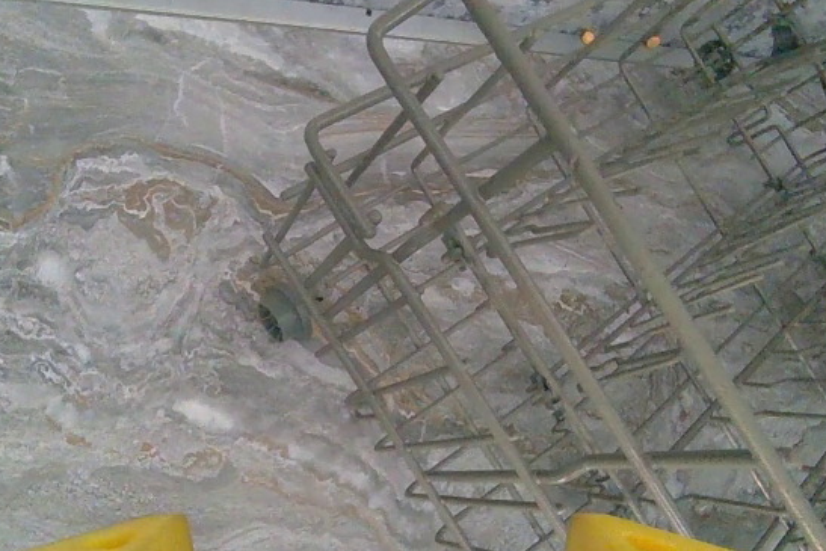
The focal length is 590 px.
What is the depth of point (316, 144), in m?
0.195
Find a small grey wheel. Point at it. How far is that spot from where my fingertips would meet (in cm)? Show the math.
Where the fingertips would meet: at (378, 548), depth ≈ 9.3 cm
Small grey wheel: at (283, 316), depth ≈ 32.2 cm
Forward = object depth − fingertip depth = 32.2 − 9.3 = 22.9 cm
Right of the fingertips ≈ -4.8 cm
Down from the fingertips ≈ -4.0 cm
Total distance = √(forward² + right² + down²) = √(22.9² + (-4.8)² + (-4.0)²) = 23.7 cm
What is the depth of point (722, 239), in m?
0.503
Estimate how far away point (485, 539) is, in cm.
36.3
